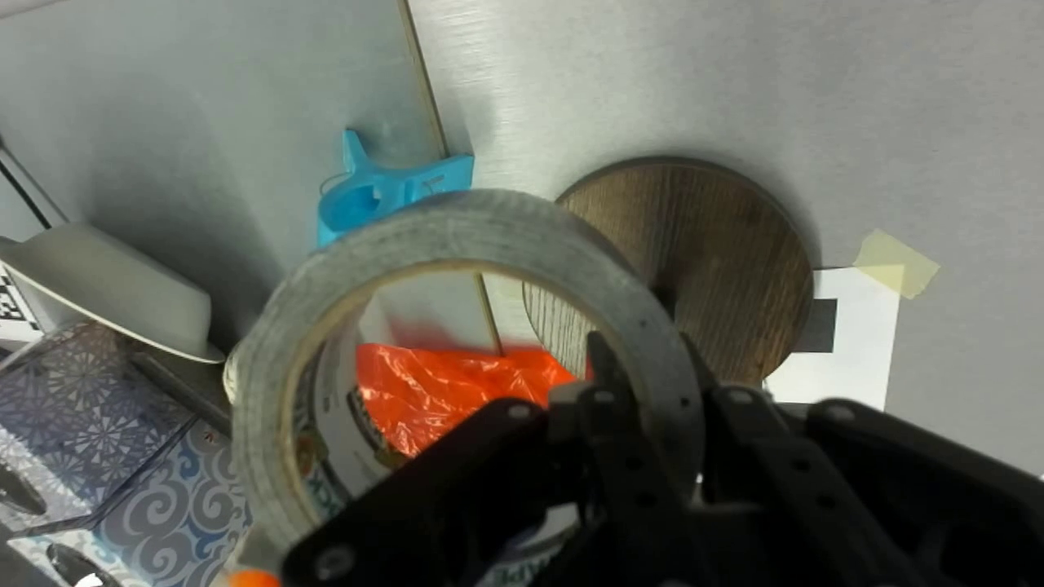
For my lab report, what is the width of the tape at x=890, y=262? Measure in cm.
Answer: roughly 2.4 cm
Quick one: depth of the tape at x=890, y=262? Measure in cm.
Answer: Somewhere near 32.8 cm.
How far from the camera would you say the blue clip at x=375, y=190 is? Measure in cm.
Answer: Close to 29.5 cm.
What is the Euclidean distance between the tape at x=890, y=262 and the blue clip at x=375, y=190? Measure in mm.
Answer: Around 278 mm, point to point.
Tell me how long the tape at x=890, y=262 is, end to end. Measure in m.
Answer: around 0.043 m
